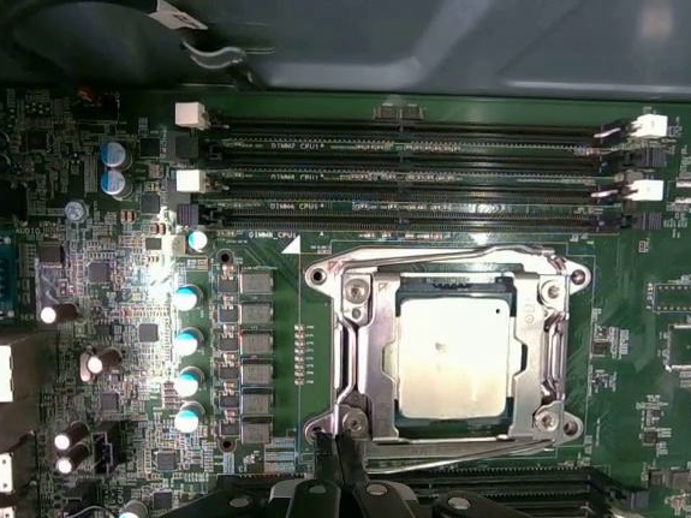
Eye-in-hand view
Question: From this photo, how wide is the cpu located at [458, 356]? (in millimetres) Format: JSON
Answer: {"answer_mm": 40}

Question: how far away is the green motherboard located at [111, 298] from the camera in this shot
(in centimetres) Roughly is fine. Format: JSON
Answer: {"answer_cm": 17}

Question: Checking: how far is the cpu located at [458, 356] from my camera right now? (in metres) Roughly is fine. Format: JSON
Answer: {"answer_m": 0.17}

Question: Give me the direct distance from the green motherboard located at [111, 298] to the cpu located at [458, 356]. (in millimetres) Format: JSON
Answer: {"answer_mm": 123}

